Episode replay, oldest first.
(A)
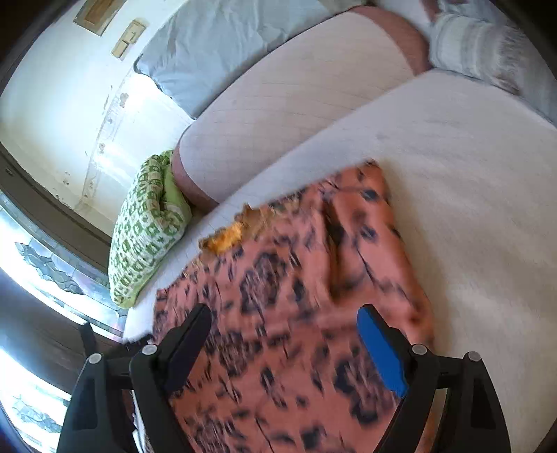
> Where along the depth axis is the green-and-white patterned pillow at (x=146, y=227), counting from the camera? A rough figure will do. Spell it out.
Five hundred twelve millimetres
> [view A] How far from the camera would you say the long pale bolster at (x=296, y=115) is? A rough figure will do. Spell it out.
Four hundred ten millimetres
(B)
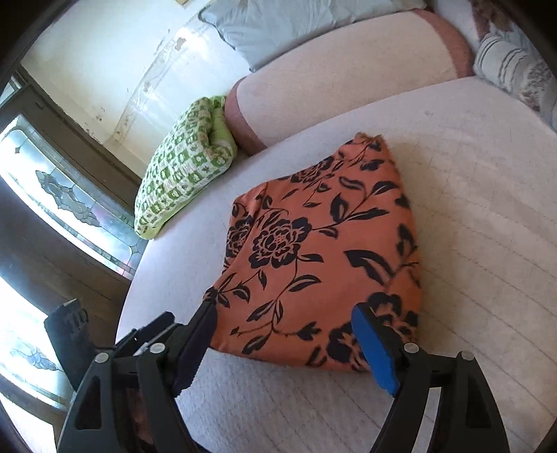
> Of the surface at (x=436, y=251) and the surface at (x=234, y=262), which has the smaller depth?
The surface at (x=436, y=251)
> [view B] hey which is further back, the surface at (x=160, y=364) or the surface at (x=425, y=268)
The surface at (x=425, y=268)
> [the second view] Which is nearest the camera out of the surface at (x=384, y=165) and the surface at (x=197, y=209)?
The surface at (x=384, y=165)
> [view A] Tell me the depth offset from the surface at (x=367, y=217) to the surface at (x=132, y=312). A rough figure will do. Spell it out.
Four hundred fifty-eight millimetres
